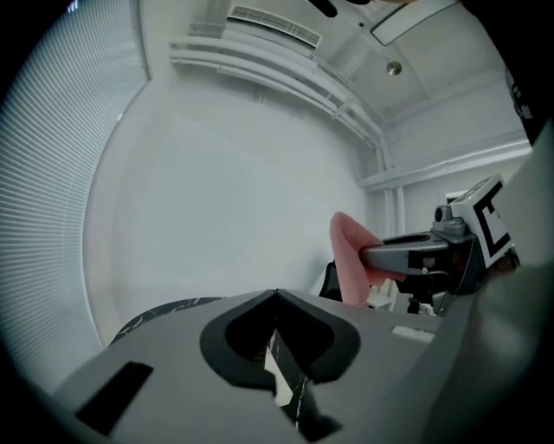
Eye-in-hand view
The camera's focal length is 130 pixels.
[request] Can the camera see the cloth right now? (Y/N)
[reply] Y
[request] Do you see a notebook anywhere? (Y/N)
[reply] N
[request] how far away is point (286, 167) from the camera in this shot
Use m. Number only.
[reply] 1.281
[request] Please verify whether the lens is less than 3 m from point (217, 145). (Y/N)
[reply] Y
